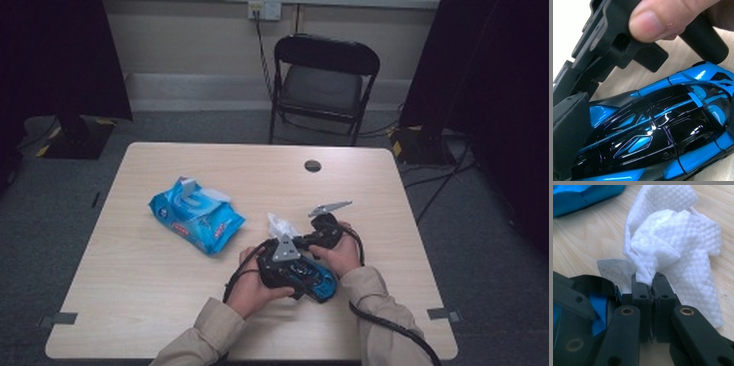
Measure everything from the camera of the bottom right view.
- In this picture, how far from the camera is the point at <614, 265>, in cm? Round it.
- Roughly 10cm.
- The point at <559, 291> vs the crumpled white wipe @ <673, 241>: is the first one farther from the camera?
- Nope.
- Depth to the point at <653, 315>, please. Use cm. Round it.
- Approximately 8cm.
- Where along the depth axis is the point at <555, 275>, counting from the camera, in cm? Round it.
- Close to 7cm.
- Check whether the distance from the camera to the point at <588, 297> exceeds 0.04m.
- Yep.
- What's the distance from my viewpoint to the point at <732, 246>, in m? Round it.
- About 0.12m from the camera.
